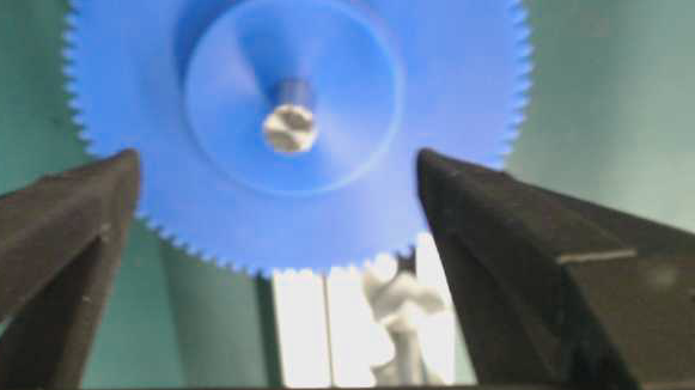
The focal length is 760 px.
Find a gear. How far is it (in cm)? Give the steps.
Pixel: (297, 18)
Opposite edges: (67, 60), (529, 60)
Size in the image = 529 − 67 = 462 px
Actual size ≈ 11.6 cm
Depth = focal length × actual size / size in the image = 760 × 11.6 / 462 = 19.1 cm
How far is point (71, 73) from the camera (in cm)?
19.4
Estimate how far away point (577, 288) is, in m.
0.093
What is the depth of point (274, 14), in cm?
17.9
